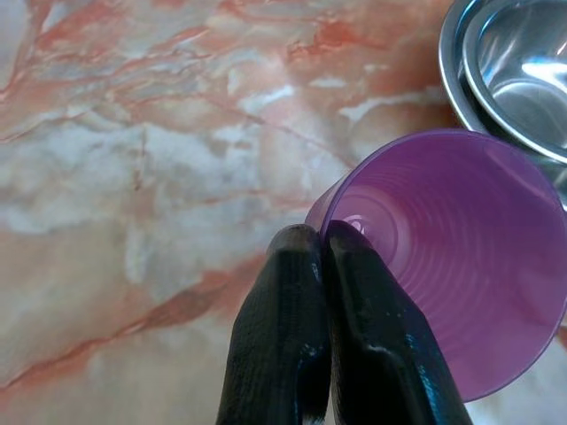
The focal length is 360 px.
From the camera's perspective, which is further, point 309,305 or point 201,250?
point 201,250

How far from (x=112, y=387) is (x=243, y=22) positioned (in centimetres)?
23.9

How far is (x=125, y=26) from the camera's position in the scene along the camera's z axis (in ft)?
0.822

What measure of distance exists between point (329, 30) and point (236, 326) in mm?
237

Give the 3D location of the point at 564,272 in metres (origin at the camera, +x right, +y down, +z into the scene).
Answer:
(0.079, 0.017, 0.099)

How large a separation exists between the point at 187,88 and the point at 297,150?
0.279ft

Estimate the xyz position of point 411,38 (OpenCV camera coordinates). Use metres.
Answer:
(0.086, -0.119, 0.241)

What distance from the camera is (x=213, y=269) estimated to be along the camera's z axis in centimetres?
18.5

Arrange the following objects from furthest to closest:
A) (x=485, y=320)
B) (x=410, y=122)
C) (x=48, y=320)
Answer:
(x=410, y=122) > (x=48, y=320) > (x=485, y=320)

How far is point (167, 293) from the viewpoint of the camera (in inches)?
7.12

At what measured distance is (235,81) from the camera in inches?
9.09

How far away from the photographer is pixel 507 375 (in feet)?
0.318

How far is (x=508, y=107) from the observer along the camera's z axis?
0.700 ft

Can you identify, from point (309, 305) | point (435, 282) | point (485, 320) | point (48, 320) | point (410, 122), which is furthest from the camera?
point (410, 122)

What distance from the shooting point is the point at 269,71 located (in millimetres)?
234

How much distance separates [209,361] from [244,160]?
0.110m

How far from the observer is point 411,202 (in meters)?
0.154

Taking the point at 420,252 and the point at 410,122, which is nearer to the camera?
the point at 420,252

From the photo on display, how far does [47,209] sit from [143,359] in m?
0.102

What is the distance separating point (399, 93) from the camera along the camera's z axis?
0.738 feet

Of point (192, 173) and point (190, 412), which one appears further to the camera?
point (192, 173)

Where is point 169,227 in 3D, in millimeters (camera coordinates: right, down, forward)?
(-64, 8, 194)

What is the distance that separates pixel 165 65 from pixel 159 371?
0.616ft
